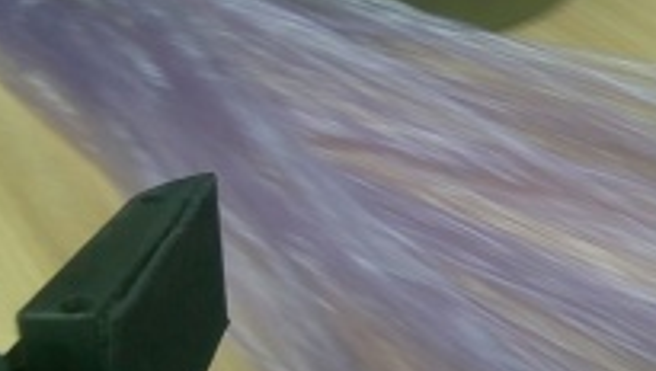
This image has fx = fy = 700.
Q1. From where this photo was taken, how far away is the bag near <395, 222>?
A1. 18.1 centimeters.

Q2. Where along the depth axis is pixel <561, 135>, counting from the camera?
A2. 19.9 centimeters.

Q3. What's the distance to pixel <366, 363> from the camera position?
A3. 15.8 centimeters.

